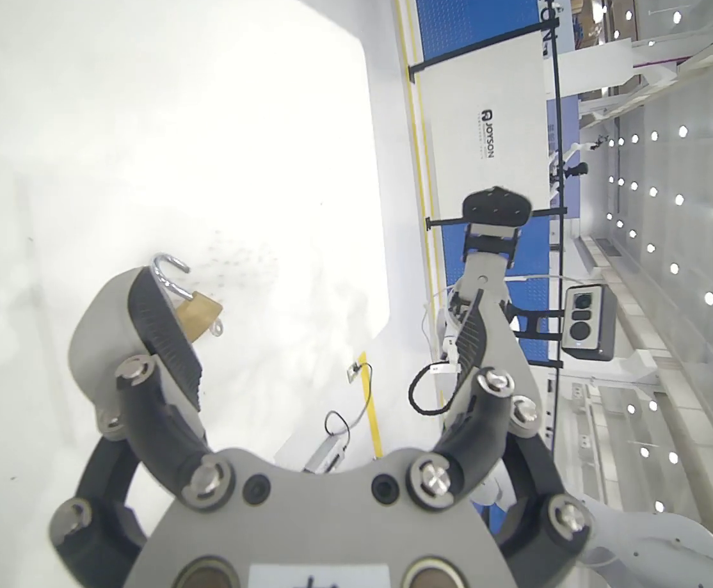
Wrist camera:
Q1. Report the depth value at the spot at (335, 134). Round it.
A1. The depth of the spot at (335, 134) is 49cm.

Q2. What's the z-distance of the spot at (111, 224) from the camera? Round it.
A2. The range from the camera to the spot at (111, 224) is 22cm.

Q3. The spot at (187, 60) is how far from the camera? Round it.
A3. Measured from the camera, the spot at (187, 60) is 26cm away.

